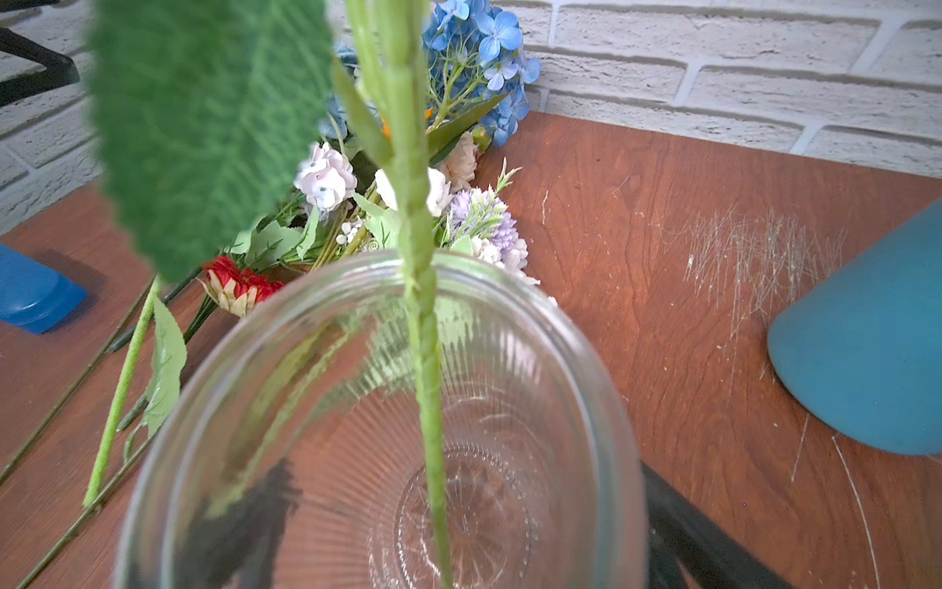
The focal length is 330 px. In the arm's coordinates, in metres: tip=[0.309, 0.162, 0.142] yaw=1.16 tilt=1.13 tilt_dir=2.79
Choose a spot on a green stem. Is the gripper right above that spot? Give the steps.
Green stem: pixel (99, 467)
Spot straight below the gripper: (472, 521)
Error right in the image ≈ -0.258 m
Error up in the image ≈ 0.031 m
Image right, in the arm's axes = (cos(yaw), sin(yaw)) = (cos(1.16), sin(1.16)) = (0.399, 0.917)
Image up, in the arm's axes = (-sin(yaw), cos(yaw)) = (-0.917, 0.399)
Move = error right × image right + error up × image up = -0.258 × (0.399, 0.917) + 0.031 × (-0.917, 0.399) = (-0.131, -0.224) m
New position = tip + move = (0.309, 0.162) + (-0.131, -0.224) = (0.178, -0.062) m
Length of the move = √((-0.131)² + (-0.224)²) = 0.259 m
Lined up (within 0.02 m)? 0.259 ≥ 0.02, so no
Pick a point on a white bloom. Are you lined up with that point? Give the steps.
White bloom: pixel (325, 178)
Spot straight below the gripper: (472, 521)
Error right in the image ≈ -0.121 m
Error up in the image ≈ 0.243 m
Image right, in the arm's axes = (cos(yaw), sin(yaw)) = (cos(1.16), sin(1.16)) = (0.399, 0.917)
Image up, in the arm's axes = (-sin(yaw), cos(yaw)) = (-0.917, 0.399)
Move = error right × image right + error up × image up = -0.121 × (0.399, 0.917) + 0.243 × (-0.917, 0.399) = (-0.271, -0.014) m
New position = tip + move = (0.309, 0.162) + (-0.271, -0.014) = (0.038, 0.148) m
Length of the move = √((-0.271)² + (-0.014)²) = 0.271 m
Lined up (within 0.02 m)? 0.271 ≥ 0.02, so no
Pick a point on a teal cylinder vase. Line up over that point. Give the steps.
Teal cylinder vase: pixel (835, 340)
Spot straight below the gripper: (472, 521)
Error right in the image ≈ 0.219 m
Error up in the image ≈ 0.077 m
Image right, in the arm's axes = (cos(yaw), sin(yaw)) = (cos(1.16), sin(1.16)) = (0.399, 0.917)
Image up, in the arm's axes = (-sin(yaw), cos(yaw)) = (-0.917, 0.399)
Move = error right × image right + error up × image up = 0.219 × (0.399, 0.917) + 0.077 × (-0.917, 0.399) = (0.017, 0.232) m
New position = tip + move = (0.309, 0.162) + (0.017, 0.232) = (0.326, 0.394) m
Length of the move = √(0.017² + 0.232²) = 0.233 m
Lined up before moving (within 0.02 m)? 0.233 ≥ 0.02, so no
